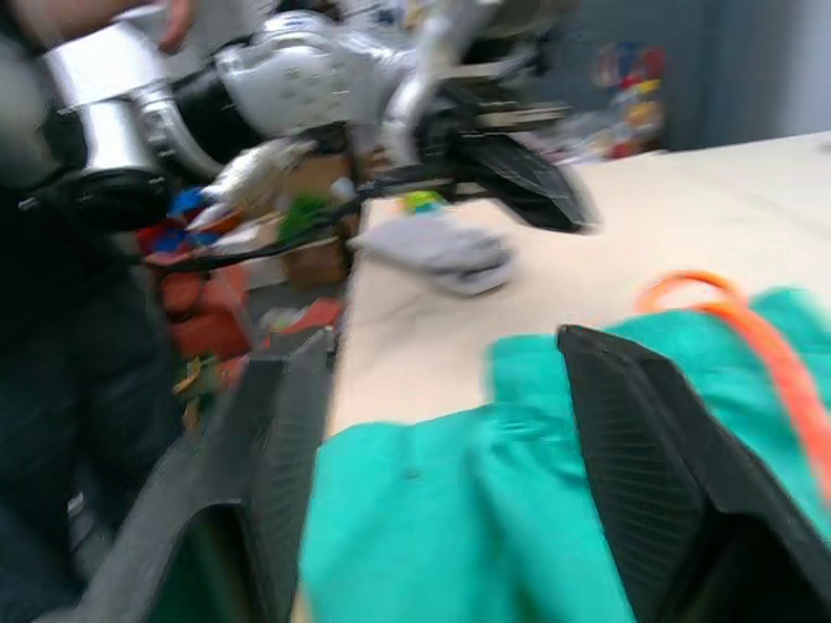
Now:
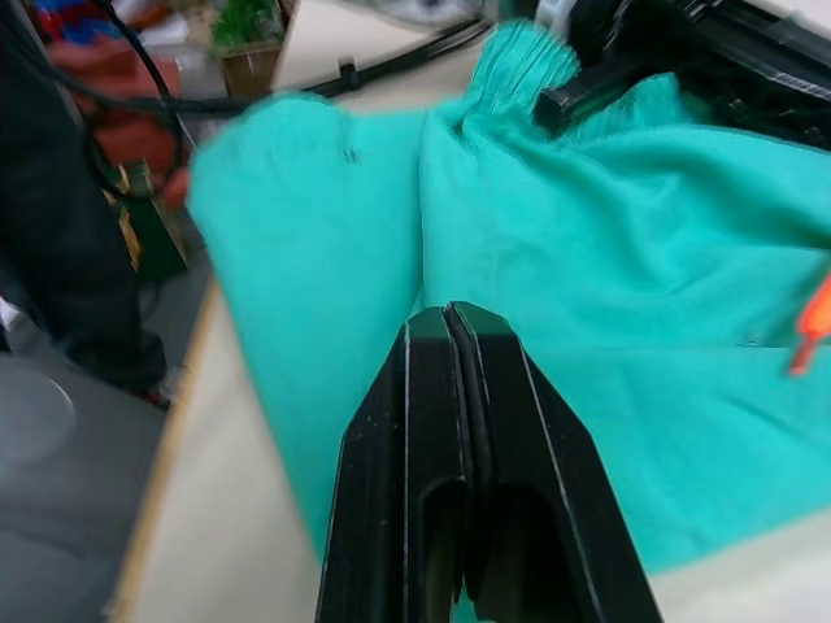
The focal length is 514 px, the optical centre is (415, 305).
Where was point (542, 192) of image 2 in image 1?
[557, 495]
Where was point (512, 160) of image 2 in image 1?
[532, 462]
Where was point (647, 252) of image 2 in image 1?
hidden
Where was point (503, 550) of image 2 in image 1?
on the gripper
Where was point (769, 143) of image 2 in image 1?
hidden
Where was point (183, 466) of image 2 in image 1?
out of view
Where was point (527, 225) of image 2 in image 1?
[546, 530]
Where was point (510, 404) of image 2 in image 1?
on the gripper
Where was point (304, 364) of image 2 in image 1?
out of view
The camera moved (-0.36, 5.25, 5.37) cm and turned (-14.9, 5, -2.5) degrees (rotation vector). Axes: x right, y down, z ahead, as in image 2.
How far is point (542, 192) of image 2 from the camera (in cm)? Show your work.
In image 1: (557, 495)
Lens distortion: small
Without the rotation = (557, 495) rotated by (14.9, -5, 2.5) degrees = (498, 356)
Shift in y = 356 − 192 = 164 px
Pixels from centre = 356 − 305 = 51 px
Depth = (focal length × move down − pixels from centre × move ahead) ÷ shift = (514 × 5.25 − 51 × 5.37) ÷ 164 = (2698.5 − 273.87) ÷ 164 = 2424.63 ÷ 164 = 14.8 cm
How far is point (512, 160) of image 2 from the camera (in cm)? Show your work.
In image 1: (532, 462)
Lens distortion: small
Without the rotation = (532, 462) rotated by (14.9, -5, 2.5) degrees = (478, 326)
Shift in y = 326 − 160 = 166 px
Pixels from centre = 326 − 305 = 21 px
Depth = (focal length × move down − pixels from centre × move ahead) ÷ shift = (514 × 5.25 − 21 × 5.37) ÷ 166 = (2698.5 − 112.77) ÷ 166 = 2585.73 ÷ 166 = 15.6 cm
